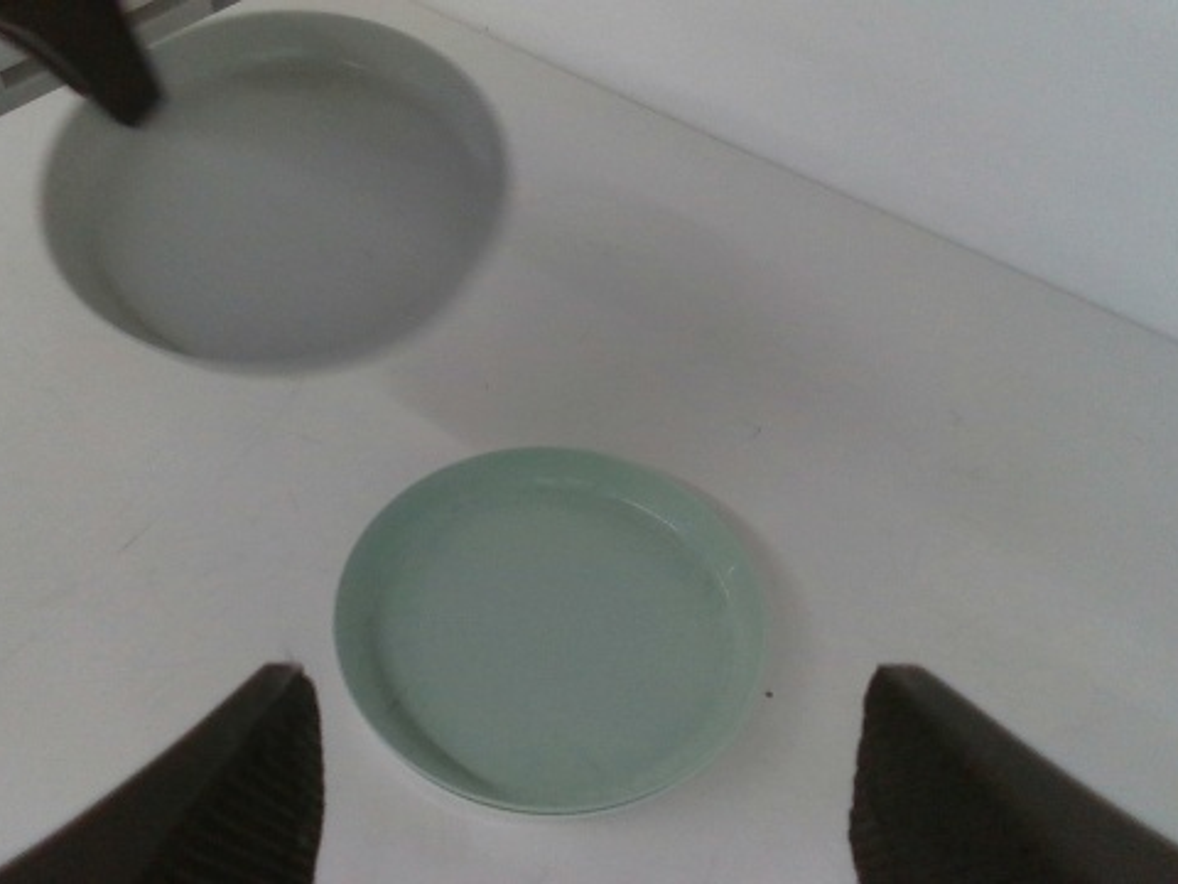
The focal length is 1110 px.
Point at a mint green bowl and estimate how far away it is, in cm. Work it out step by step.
Position in the image: (550, 624)
Opposite edges: (334, 631), (766, 631)
Size in the image = 766 − 334 = 432 px
Actual size ≈ 18.6 cm
Distance = focal length × actual size ÷ size in the image = 1110 × 18.6 ÷ 432 = 47.8 cm
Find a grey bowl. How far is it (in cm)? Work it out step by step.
Position in the image: (266, 209)
Opposite edges: (42, 192), (504, 192)
Size in the image = 504 − 42 = 462 px
Actual size ≈ 17.9 cm
Distance = focal length × actual size ÷ size in the image = 1110 × 17.9 ÷ 462 = 43.0 cm
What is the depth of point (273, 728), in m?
0.098
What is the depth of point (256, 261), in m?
0.438
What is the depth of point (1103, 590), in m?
0.507
